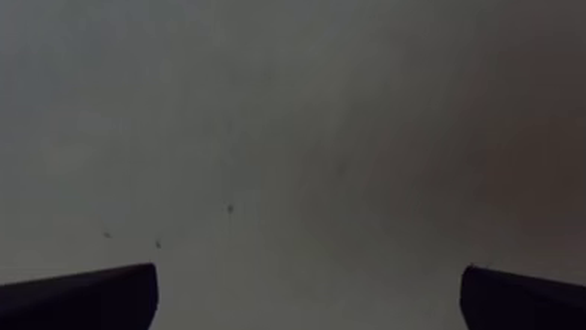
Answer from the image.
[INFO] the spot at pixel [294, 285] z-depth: 30.6 centimetres
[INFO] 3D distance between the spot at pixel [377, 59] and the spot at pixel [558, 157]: 11.5 centimetres
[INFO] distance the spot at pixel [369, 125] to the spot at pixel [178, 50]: 8.9 centimetres
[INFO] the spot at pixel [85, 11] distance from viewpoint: 18.7 centimetres
